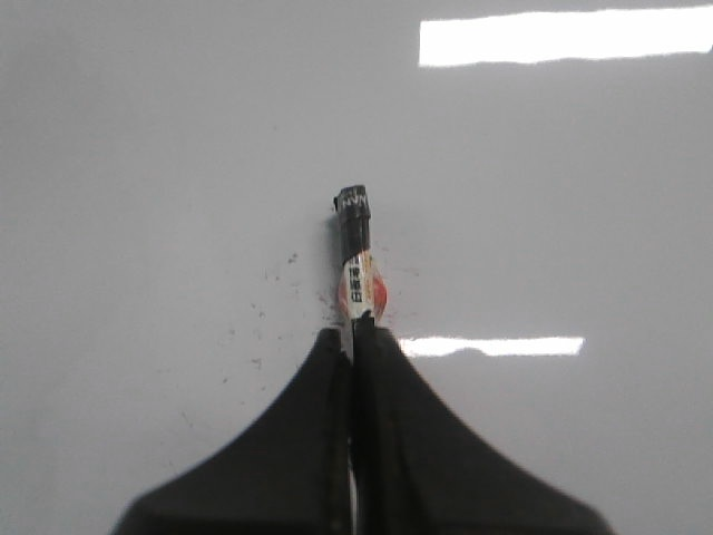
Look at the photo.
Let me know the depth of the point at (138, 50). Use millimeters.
387
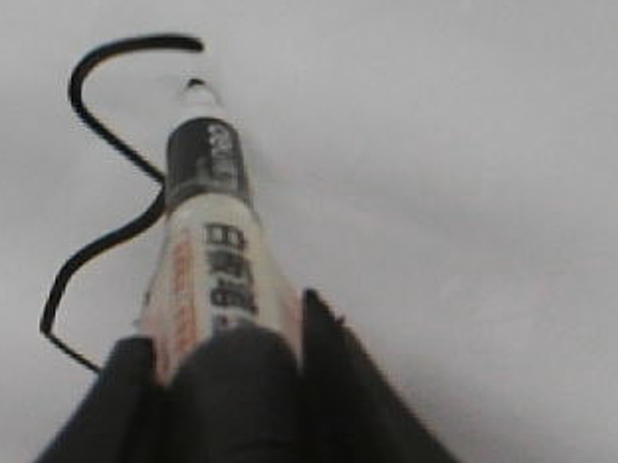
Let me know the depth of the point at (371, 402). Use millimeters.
92
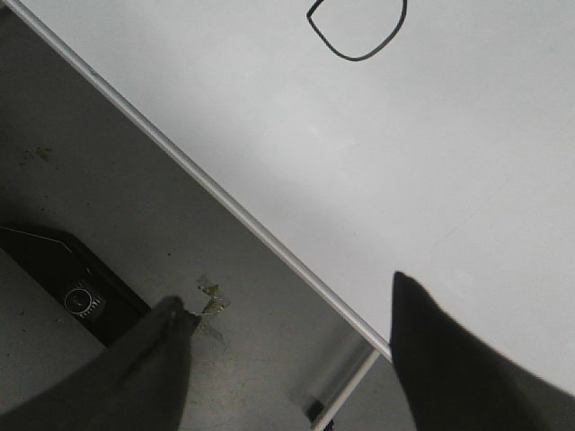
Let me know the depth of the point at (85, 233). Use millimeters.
1086
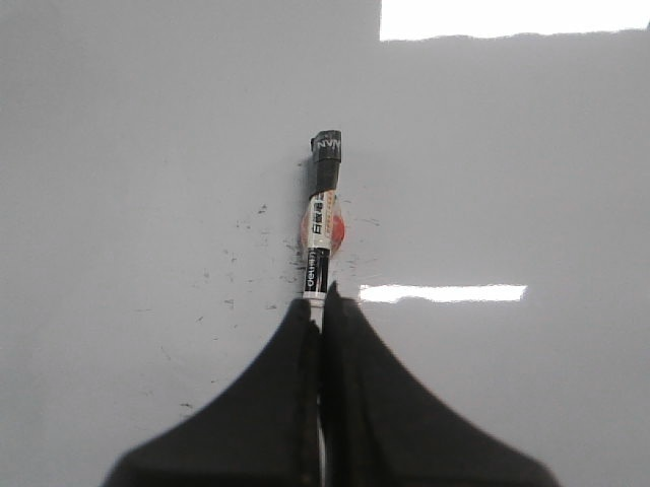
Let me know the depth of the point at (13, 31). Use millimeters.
374
